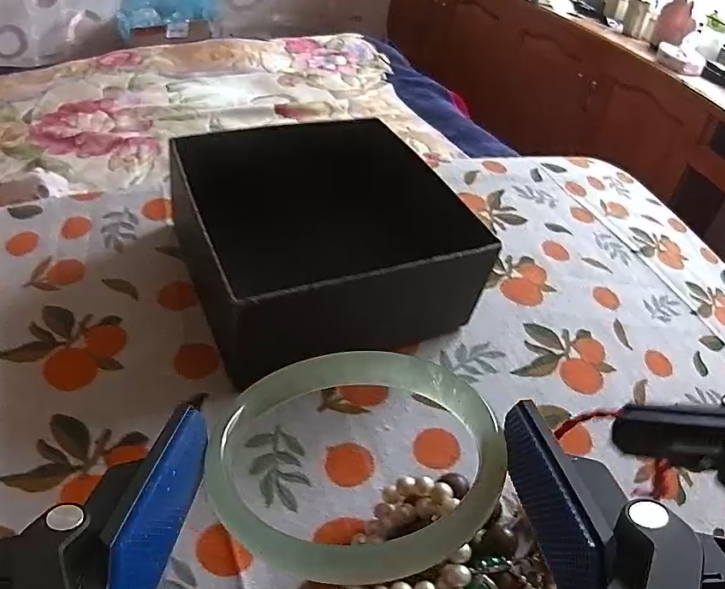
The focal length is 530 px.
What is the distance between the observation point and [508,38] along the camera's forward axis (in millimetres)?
1589

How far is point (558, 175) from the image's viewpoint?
423 millimetres

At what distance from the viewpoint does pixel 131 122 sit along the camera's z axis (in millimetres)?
941

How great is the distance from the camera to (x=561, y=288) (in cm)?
31.4

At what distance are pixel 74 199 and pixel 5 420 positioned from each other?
0.159 metres

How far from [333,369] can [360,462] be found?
95mm

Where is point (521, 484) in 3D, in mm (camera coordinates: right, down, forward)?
(33, 40, 101)

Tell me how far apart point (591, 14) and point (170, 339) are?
182.8cm

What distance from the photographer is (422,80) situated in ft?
4.281

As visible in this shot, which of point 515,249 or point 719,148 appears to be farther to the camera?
point 719,148

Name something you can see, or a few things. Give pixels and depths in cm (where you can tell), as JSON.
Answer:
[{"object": "box", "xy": [329, 238], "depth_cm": 31.0}, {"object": "green bangle", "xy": [363, 465]}]

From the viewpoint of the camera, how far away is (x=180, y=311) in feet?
0.814

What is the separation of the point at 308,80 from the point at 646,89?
2.959 ft

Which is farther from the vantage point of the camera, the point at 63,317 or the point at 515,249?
the point at 515,249

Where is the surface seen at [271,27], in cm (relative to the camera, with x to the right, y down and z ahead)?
(-36.7, -107.8, 192.1)

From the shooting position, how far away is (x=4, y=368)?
0.202 metres

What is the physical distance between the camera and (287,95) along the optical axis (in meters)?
1.127
